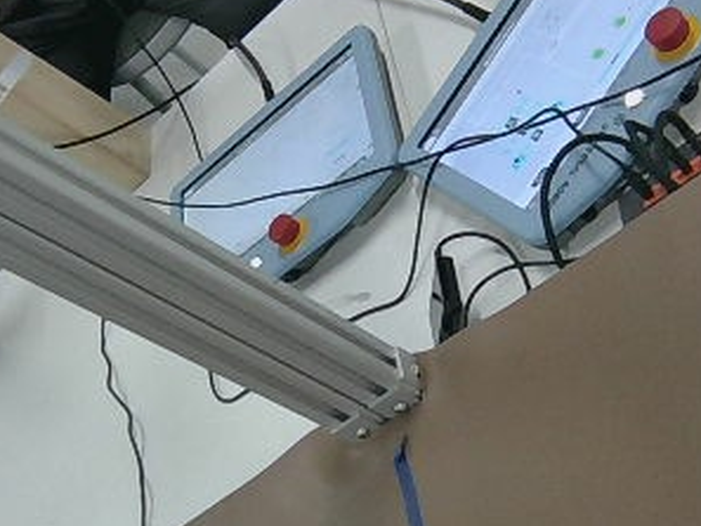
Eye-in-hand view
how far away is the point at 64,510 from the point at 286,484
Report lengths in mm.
483 millimetres

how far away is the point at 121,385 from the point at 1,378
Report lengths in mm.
292 millimetres

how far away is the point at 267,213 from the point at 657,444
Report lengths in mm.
568 millimetres

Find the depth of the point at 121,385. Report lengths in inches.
45.6 inches

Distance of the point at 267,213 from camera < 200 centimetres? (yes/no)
yes

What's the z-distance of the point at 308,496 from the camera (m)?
0.710 metres

